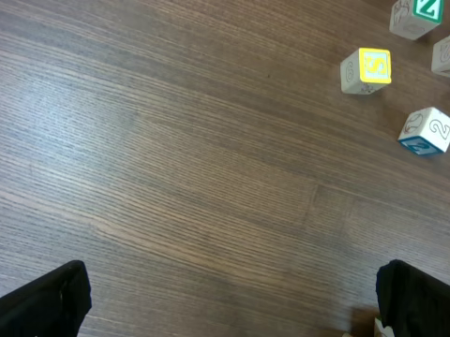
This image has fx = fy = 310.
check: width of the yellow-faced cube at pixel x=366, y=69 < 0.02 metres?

No.

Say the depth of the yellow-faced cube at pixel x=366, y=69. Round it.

~25 centimetres.

